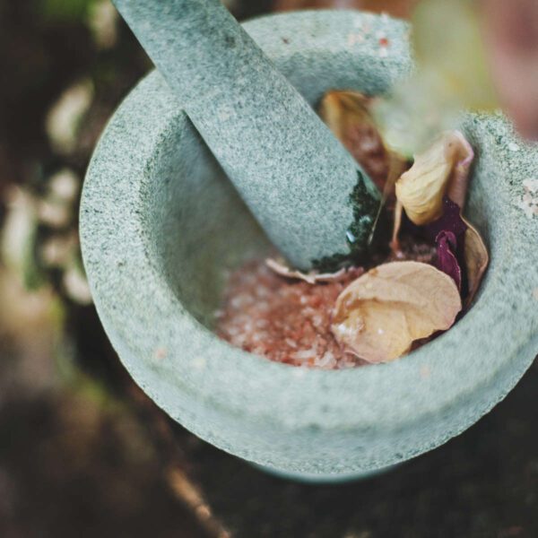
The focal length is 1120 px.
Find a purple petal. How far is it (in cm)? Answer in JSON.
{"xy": [448, 255], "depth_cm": 28.6}
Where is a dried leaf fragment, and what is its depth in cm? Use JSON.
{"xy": [394, 309], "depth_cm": 28.6}
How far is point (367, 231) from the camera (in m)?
0.306
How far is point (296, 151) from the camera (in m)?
0.286
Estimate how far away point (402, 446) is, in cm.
26.3
